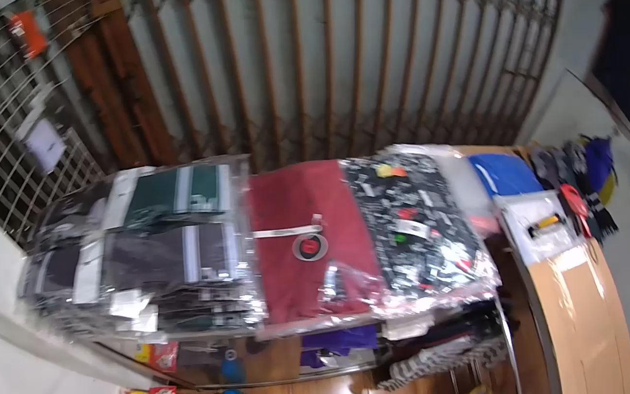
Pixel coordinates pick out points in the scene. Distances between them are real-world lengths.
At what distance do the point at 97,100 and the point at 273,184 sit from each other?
4.488ft

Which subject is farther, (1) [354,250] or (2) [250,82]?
(2) [250,82]

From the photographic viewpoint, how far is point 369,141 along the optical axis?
189.8 centimetres

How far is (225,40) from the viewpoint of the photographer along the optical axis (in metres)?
1.276

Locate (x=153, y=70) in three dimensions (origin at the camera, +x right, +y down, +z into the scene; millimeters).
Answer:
(-797, -686, 1295)

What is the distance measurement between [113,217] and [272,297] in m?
0.314

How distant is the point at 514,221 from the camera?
79.7 centimetres

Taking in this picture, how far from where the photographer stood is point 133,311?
364 mm

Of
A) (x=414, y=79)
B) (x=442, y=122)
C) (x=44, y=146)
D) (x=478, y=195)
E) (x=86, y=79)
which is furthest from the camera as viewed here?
(x=442, y=122)

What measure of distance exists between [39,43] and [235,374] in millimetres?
1676

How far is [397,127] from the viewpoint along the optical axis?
72.23 inches

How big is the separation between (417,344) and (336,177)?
626 mm

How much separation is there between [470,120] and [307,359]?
5.993 feet

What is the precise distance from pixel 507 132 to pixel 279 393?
7.950ft

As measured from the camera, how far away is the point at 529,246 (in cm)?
75.0

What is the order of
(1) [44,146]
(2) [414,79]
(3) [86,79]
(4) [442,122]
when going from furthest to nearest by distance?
(4) [442,122] → (2) [414,79] → (3) [86,79] → (1) [44,146]

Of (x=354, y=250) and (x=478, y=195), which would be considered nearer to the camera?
(x=354, y=250)

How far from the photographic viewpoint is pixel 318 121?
1735 millimetres

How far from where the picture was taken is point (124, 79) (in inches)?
47.68

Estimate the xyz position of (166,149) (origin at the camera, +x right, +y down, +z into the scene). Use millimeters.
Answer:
(-908, -313, 1676)

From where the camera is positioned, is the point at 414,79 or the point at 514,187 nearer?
the point at 514,187

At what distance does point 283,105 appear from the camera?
162.6cm

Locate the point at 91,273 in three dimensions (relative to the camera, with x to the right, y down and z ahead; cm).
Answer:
(-33.8, 11.3, 35.2)
